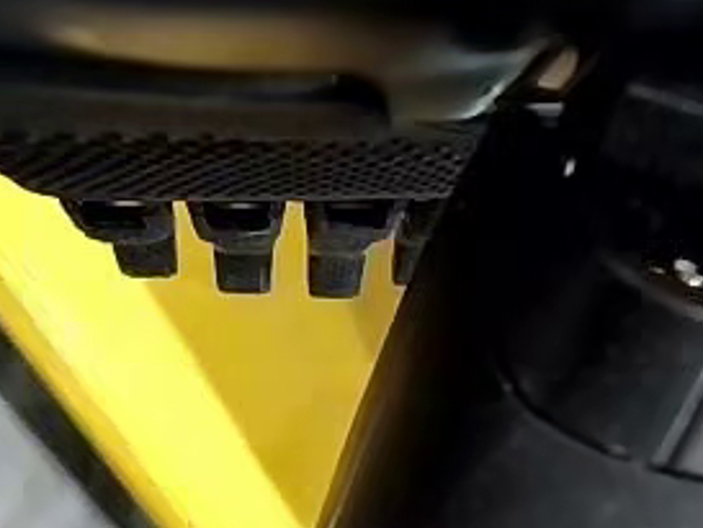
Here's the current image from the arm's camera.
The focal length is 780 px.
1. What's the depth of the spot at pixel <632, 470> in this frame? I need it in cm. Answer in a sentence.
I'd estimate 6.5 cm.
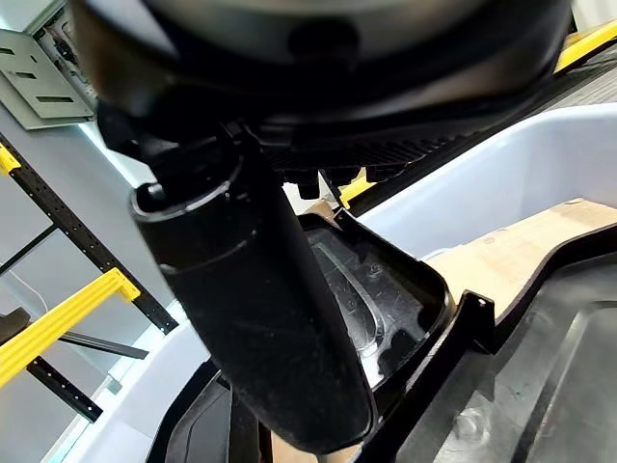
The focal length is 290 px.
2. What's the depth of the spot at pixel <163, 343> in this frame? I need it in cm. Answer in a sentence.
I'd estimate 40.8 cm.
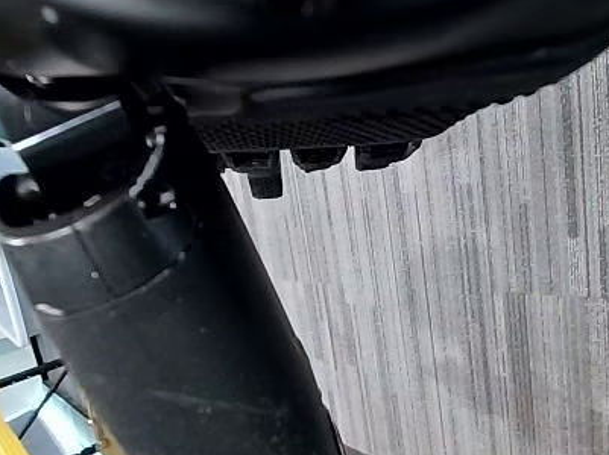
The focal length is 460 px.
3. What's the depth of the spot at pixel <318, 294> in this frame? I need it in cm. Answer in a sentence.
I'd estimate 103.3 cm.
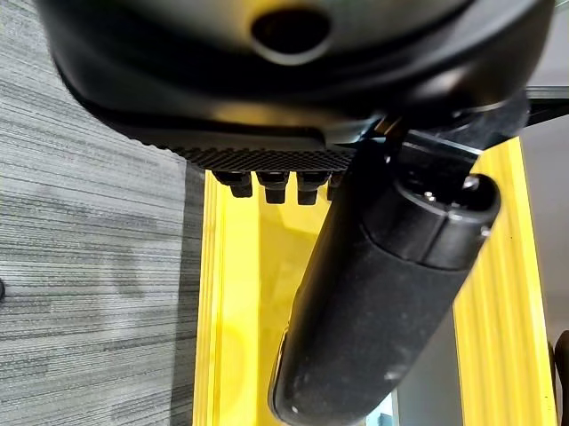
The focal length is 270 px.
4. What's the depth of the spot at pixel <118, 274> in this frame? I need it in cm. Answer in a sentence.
I'd estimate 53.9 cm.
